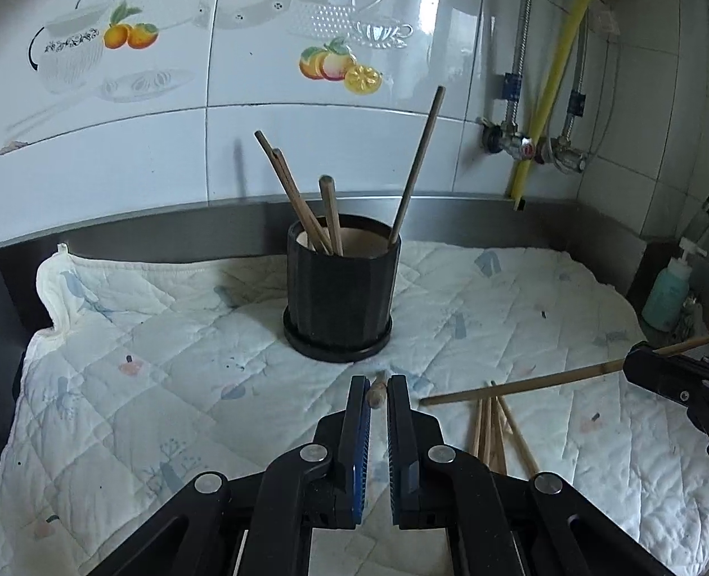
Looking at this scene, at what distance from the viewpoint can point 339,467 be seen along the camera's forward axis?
3.07 inches

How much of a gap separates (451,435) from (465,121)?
402 mm

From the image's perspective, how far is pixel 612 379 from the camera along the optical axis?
1.016ft

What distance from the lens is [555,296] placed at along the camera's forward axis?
0.45 m

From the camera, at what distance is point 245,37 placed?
285 mm

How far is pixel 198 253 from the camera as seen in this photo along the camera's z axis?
14.46 inches

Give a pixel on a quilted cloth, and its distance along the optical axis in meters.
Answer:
(156, 399), 0.259 meters

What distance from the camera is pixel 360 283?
0.961 feet

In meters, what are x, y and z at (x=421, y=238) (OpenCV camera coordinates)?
(0.092, -0.068, 0.467)

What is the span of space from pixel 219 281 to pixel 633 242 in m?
0.66

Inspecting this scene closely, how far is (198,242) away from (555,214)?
58.3cm

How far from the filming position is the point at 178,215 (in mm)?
338

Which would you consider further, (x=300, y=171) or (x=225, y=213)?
(x=300, y=171)

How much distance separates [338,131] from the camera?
15.05 inches

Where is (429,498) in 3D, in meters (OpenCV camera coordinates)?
(0.016, 0.049, 0.068)

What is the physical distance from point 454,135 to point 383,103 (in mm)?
117

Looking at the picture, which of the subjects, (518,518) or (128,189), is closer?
(518,518)
